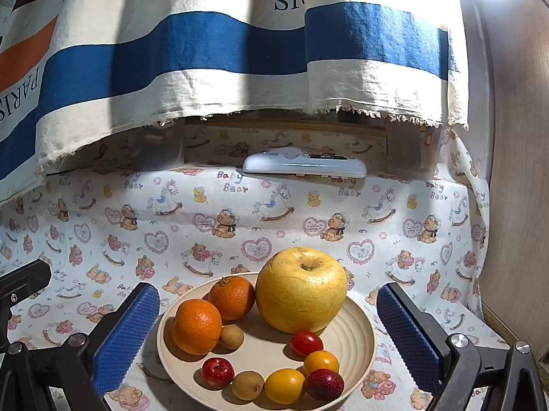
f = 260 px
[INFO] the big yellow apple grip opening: 8 centimeters
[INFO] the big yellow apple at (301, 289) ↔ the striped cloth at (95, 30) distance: 34 centimeters
